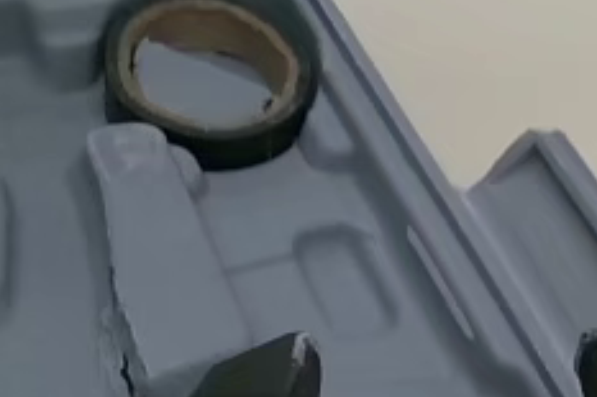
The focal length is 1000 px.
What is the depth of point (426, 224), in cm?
17.9
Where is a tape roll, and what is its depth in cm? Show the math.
Position in the image: (188, 24)
Edges: (115, 30), (301, 128)
Size in the image = √((301 − 115)² + (128 − 30)²) = 210 px
Physical size ≈ 4.2 cm
Depth = focal length × physical size / size in the image = 1000 × 4.2 / 210 = 20.0 cm
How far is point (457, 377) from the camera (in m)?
0.168
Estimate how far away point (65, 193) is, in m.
0.180
